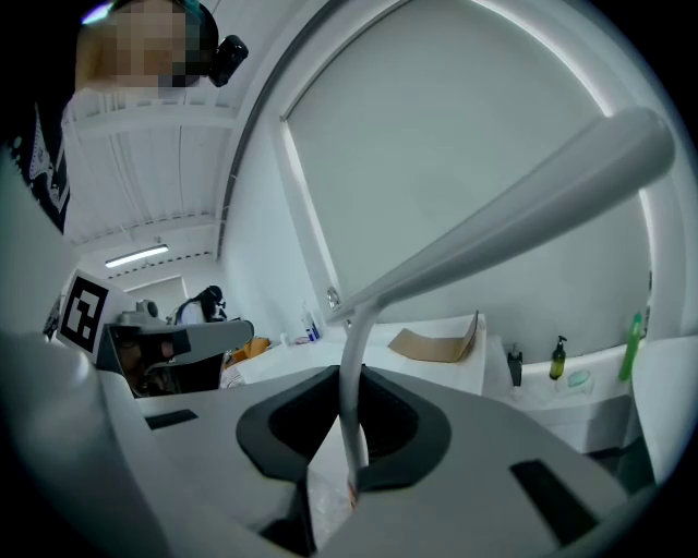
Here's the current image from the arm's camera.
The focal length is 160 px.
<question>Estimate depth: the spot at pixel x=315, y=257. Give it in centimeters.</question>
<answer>Roughly 100 centimeters</answer>
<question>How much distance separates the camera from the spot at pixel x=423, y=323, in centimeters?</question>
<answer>Roughly 53 centimeters</answer>
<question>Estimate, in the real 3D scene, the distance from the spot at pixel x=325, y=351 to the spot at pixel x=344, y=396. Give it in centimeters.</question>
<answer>Roughly 69 centimeters</answer>
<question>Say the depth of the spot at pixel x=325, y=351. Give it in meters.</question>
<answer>Roughly 0.72 meters</answer>
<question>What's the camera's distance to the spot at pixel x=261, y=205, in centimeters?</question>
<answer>Roughly 121 centimeters</answer>
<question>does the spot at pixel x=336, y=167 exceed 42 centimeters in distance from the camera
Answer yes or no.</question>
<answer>Yes</answer>
